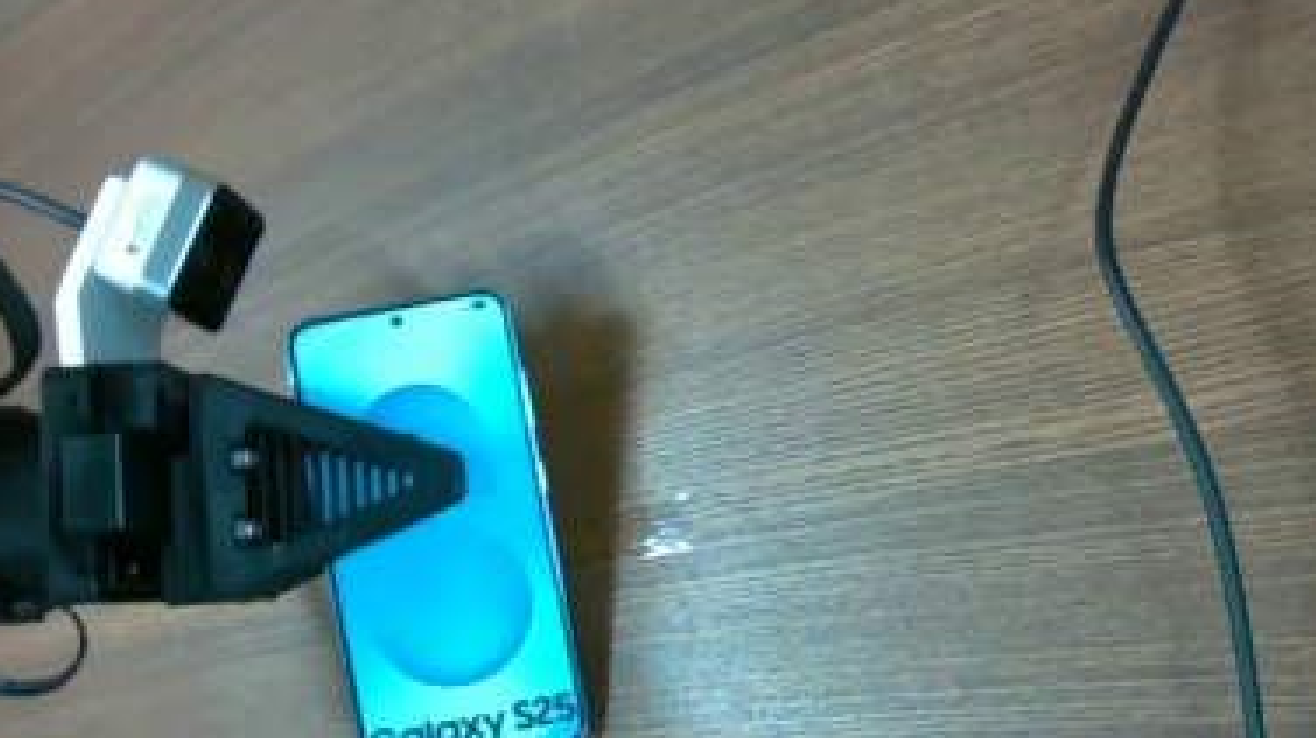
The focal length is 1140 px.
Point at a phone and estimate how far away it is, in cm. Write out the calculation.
Pixel: (460, 641)
Edges: (359, 550), (552, 515)
Span in the image = sqrt((552 - 359)^2 + (550 - 515)^2) = 196 px
True span: about 6.0 cm
Depth = focal length * true span / span in the image = 1140 * 6.0 / 196 = 34.9 cm
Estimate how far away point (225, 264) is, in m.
0.35
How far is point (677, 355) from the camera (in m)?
0.36
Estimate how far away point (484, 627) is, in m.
0.34
